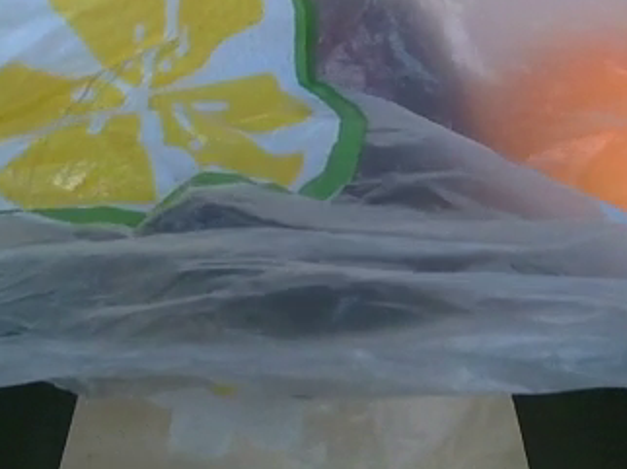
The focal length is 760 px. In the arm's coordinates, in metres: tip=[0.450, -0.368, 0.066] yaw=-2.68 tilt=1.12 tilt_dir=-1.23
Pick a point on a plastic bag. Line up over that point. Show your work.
Plastic bag: pixel (160, 146)
Where the gripper would land: (261, 249)
Gap right in the picture ≈ -0.026 m
Gap up in the picture ≈ 0.023 m
Picture right, in the arm's axes = (cos(yaw), sin(yaw)) = (cos(-2.68), sin(-2.68)) = (-0.895, -0.445)
Picture up, in the arm's axes = (-sin(yaw), cos(yaw)) = (0.445, -0.895)
Move = gap right · picture right + gap up · picture up = -0.026 · (-0.895, -0.445) + 0.023 · (0.445, -0.895) = (0.034, -0.009) m
New position = tip + move = (0.450, -0.368) + (0.034, -0.009) = (0.484, -0.377) m
Length of the move = √(0.034² + (-0.009)²) = 0.035 m
Lined up already (within 0.02 m)? 0.035 ≥ 0.02, so no
